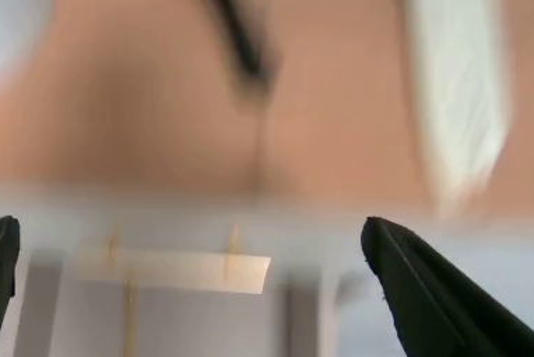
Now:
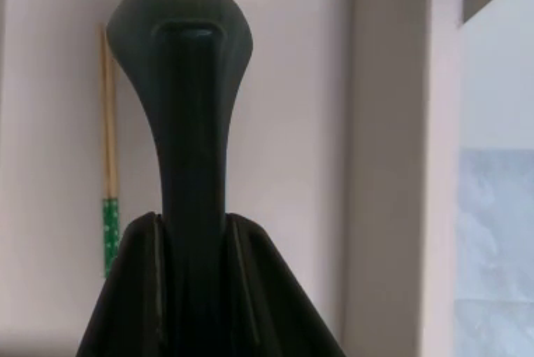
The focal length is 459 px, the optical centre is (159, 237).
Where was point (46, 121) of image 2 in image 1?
[85, 326]
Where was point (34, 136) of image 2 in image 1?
[75, 336]
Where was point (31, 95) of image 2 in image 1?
[76, 309]
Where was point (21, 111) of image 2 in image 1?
[69, 319]
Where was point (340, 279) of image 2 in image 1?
out of view
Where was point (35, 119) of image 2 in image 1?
[77, 325]
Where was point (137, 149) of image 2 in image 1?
[145, 350]
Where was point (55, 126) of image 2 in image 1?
[90, 330]
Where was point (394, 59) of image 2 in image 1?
[307, 318]
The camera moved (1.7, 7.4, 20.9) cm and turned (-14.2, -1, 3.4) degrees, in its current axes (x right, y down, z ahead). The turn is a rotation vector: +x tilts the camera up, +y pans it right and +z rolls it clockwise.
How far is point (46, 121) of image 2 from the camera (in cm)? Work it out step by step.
Same point in image 1: (85, 326)
Lens distortion: small
Corrected for the turn = (85, 326) rotated by (14.2, 1, -3.4) degrees = (96, 215)
Parallax in y = 215 - 121 = 94 px
Pixels from centre = 215 - 237 = -22 px
Depth = (focal length × move down - pixels from centre × move ahead) / parallax = (459 × 7.4 - (-22) × 20.9) / 94 = (3396.6 - (-459.8)) / 94 = 3856.4 / 94 = 41.0 cm
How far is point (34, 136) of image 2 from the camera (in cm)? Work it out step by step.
Same point in image 1: (75, 336)
Lens distortion: small
Corrected for the turn = (75, 336) rotated by (14.2, 1, -3.4) degrees = (88, 225)
Parallax in y = 225 - 136 = 89 px
Pixels from centre = 225 - 237 = -12 px
Depth = (focal length × move down - pixels from centre × move ahead) / parallax = (459 × 7.4 - (-12) × 20.9) / 89 = (3396.6 - (-250.8)) / 89 = 3647.4 / 89 = 41.0 cm
